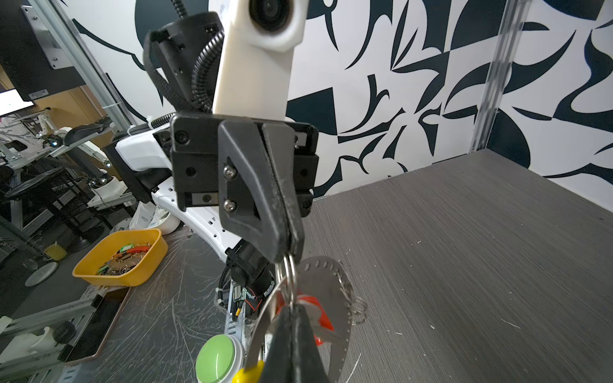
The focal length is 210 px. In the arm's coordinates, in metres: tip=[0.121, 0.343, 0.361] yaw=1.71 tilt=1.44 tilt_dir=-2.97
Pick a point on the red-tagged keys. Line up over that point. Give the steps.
Red-tagged keys: at (318, 313)
Spot straight below the gripper: below the image
Gap right in the image ≈ 0.011 m
Gap up in the image ≈ 0.007 m
Image right, in the arm's axes = (cos(yaw), sin(yaw)) = (cos(1.71), sin(1.71)) = (-0.139, 0.990)
Image up, in the arm's axes = (-sin(yaw), cos(yaw)) = (-0.990, -0.139)
Move = gap right × image right + gap up × image up = 0.011 × (-0.139, 0.990) + 0.007 × (-0.990, -0.139) = (-0.008, 0.010) m
New position = tip + move = (0.121, 0.343) + (-0.008, 0.010) = (0.113, 0.353) m
Distance to move = √((-0.008)² + 0.010²) = 0.013 m
Already lined up (within 0.02 m)? 0.013 < 0.02, so yes
